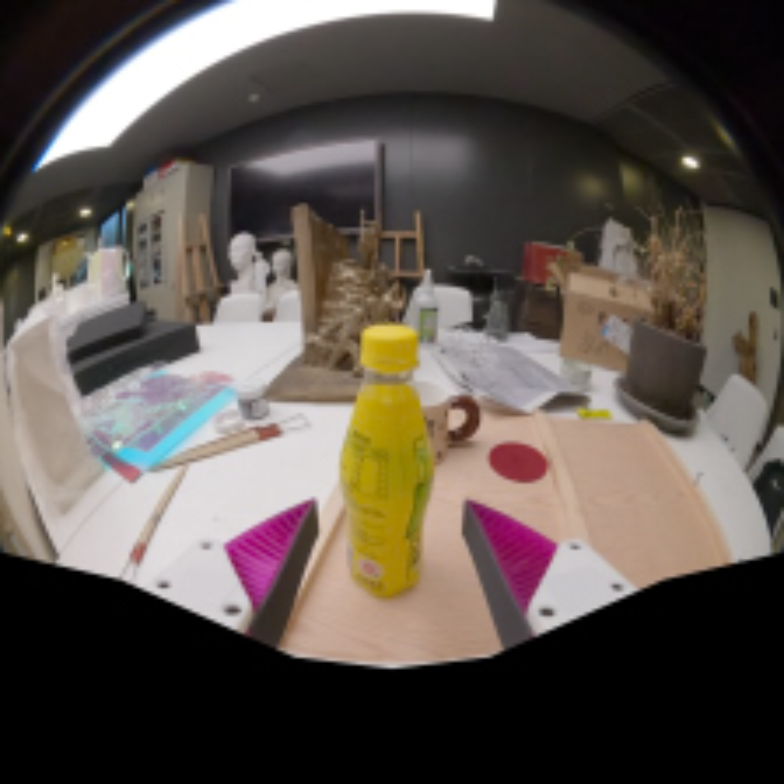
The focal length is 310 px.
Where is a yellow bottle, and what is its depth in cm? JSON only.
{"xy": [386, 460], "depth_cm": 16.6}
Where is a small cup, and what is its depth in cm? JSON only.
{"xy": [439, 421], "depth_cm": 38.4}
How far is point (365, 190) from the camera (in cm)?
207.9
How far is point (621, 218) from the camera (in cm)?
185.4
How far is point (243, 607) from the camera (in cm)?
6.4
